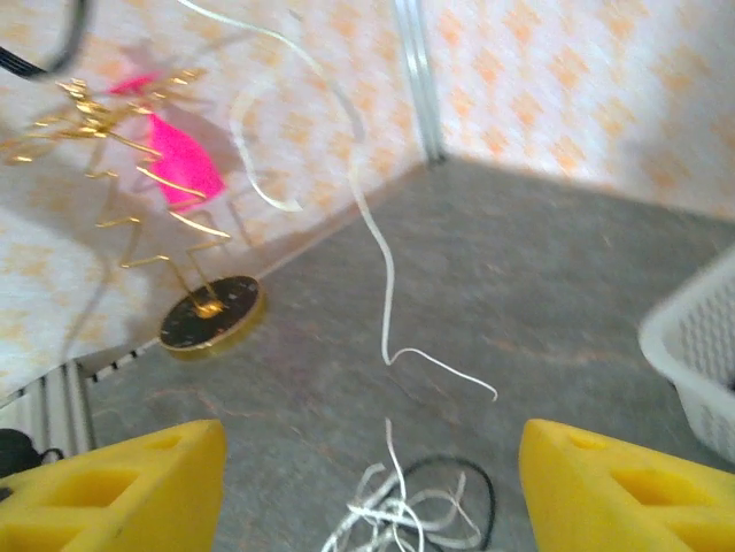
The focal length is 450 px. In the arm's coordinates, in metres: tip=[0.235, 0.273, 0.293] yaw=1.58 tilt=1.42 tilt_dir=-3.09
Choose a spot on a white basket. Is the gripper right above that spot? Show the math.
White basket: at (687, 334)
Spot straight below the gripper: below the image
Offset right in the image: about 0.183 m
Offset up in the image: about 0.182 m
Image right, in the arm's axes = (cos(yaw), sin(yaw)) = (cos(1.58), sin(1.58)) = (-0.009, 1.000)
Image up, in the arm's axes = (-sin(yaw), cos(yaw)) = (-1.000, -0.009)
Move = offset right * image right + offset up * image up = 0.183 * (-0.009, 1.000) + 0.182 * (-1.000, -0.009) = (-0.184, 0.181) m
New position = tip + move = (0.235, 0.273) + (-0.184, 0.181) = (0.051, 0.454) m
Length of the move = sqrt((-0.184)^2 + 0.181^2) = 0.258 m
Lined up (within 0.02 m)? 0.258 >= 0.02, so no
